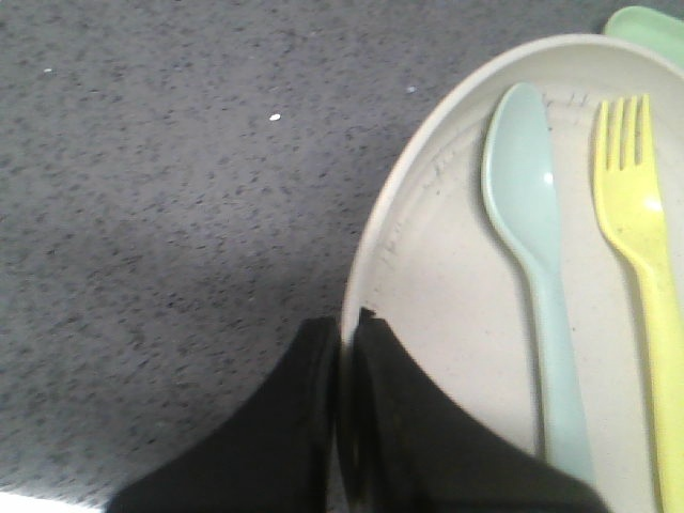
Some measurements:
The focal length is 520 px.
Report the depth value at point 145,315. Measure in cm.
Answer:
about 23.5 cm
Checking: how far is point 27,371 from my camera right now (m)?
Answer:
about 0.217 m
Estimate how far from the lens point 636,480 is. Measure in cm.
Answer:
about 18.0 cm
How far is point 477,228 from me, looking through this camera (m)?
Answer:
about 0.170 m
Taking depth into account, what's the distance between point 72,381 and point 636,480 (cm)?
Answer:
about 21.8 cm
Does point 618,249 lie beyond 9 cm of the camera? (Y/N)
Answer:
Y
